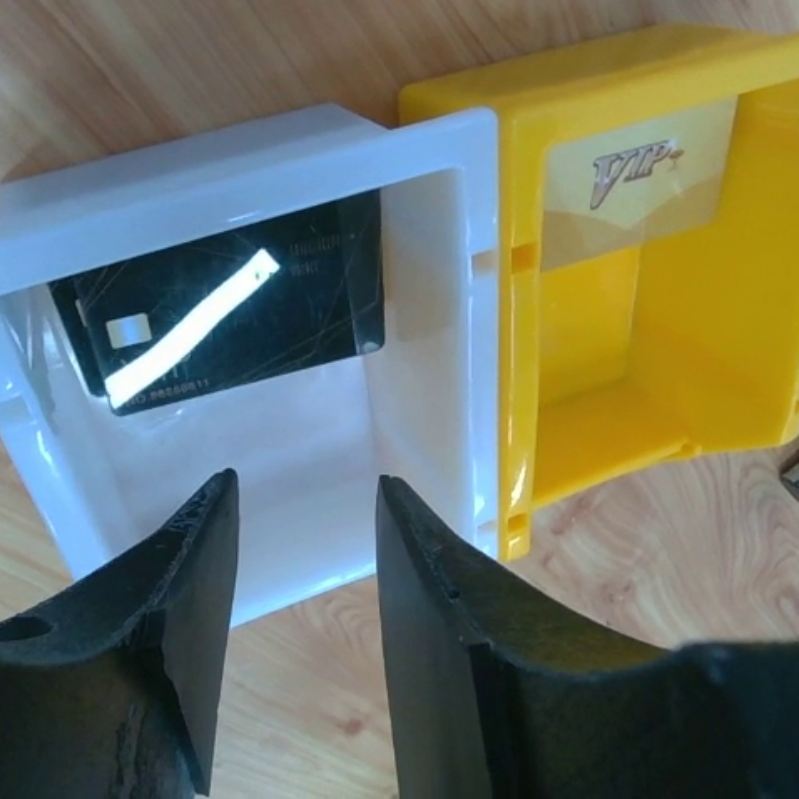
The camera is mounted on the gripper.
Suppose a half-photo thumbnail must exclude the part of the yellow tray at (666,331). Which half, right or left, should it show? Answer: left
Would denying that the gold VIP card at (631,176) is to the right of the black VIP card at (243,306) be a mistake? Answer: yes
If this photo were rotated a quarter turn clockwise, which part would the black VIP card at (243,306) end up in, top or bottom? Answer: top
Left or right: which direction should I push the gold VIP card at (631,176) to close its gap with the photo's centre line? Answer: left
